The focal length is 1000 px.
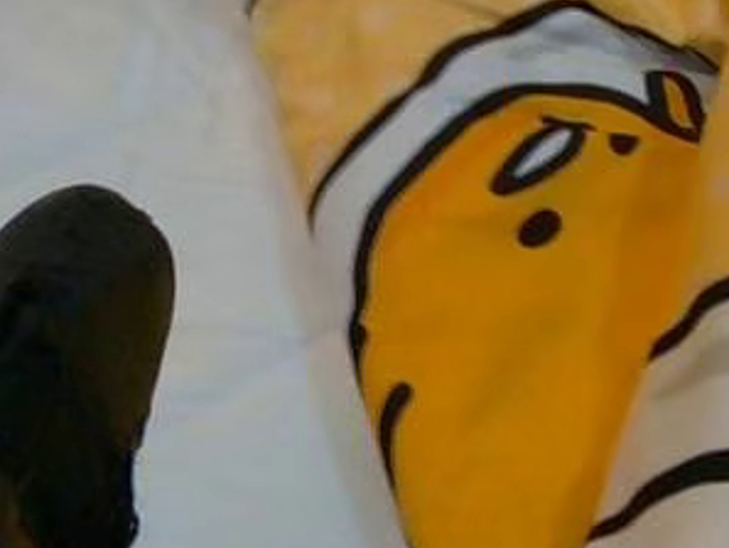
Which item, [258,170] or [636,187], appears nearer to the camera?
[636,187]

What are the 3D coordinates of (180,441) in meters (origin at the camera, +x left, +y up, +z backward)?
(0.046, -0.041, -0.260)

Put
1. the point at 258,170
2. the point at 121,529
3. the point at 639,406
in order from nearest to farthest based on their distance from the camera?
the point at 121,529 < the point at 639,406 < the point at 258,170

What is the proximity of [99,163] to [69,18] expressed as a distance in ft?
0.278

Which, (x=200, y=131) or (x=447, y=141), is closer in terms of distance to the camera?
(x=447, y=141)

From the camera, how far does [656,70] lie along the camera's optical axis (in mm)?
279

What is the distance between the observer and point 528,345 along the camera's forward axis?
22.8 cm

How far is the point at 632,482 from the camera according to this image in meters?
0.187

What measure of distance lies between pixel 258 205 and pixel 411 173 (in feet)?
0.206

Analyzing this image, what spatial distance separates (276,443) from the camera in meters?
0.253

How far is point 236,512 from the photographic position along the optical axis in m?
0.246

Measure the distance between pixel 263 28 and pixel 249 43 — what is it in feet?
0.071

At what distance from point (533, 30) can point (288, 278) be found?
0.328ft

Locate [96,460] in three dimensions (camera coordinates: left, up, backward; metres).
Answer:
(0.021, -0.015, -0.082)

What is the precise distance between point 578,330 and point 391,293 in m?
0.045

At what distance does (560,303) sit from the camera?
9.17 inches

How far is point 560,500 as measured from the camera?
21.0 cm

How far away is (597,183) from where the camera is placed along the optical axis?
0.250 meters

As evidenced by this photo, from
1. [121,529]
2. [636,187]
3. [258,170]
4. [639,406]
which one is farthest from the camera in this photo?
[258,170]

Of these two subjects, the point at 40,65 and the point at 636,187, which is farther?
the point at 40,65

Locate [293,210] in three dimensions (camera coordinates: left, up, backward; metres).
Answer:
(0.021, 0.019, -0.295)

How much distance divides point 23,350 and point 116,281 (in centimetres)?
1.6

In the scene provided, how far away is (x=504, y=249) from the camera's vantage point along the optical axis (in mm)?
242
